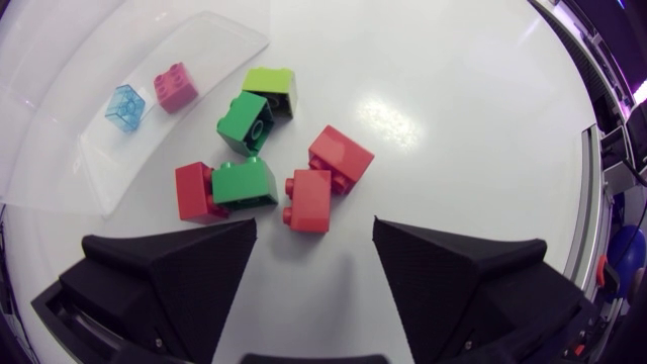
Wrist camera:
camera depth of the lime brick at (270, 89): 13.5 cm
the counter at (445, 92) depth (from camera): 17.1 cm
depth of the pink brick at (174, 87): 15.0 cm
